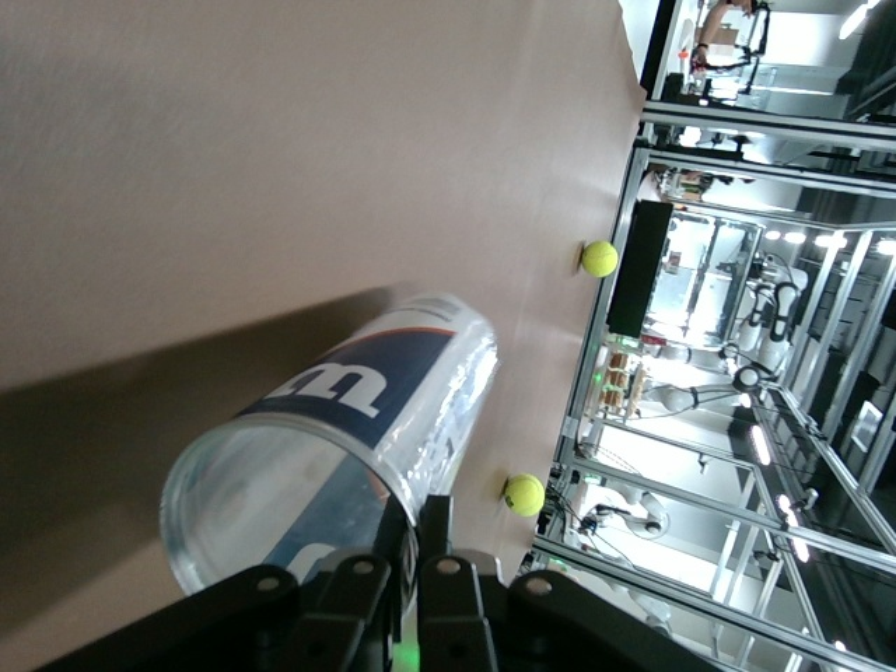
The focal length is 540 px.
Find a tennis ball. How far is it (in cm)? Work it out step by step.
Location: (524, 490)
Endpoints: (523, 473), (523, 515)
Apparent span = 515 - 473 = 42 px
Actual span ≈ 6.7 cm
Depth = focal length * actual span / apparent span = 540 * 6.7 / 42 = 86.1 cm
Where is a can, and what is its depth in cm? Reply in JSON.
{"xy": [290, 483], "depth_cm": 18.9}
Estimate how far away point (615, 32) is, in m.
0.78
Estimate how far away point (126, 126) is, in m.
0.15
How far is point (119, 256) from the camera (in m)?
0.16
